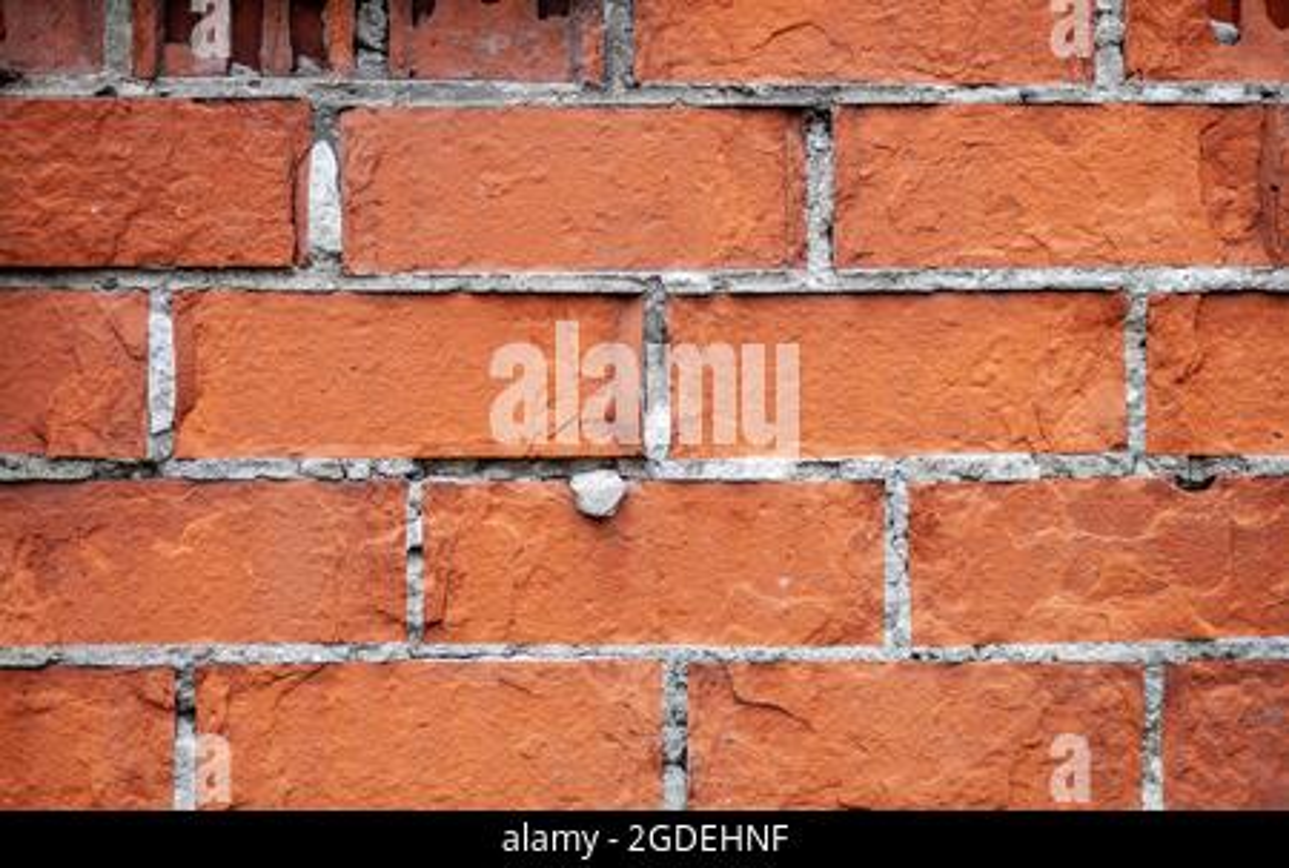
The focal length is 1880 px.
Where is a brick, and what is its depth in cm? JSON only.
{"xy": [382, 373], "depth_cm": 89.5}
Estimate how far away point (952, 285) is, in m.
0.901
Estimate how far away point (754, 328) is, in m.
0.897
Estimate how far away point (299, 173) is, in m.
0.894
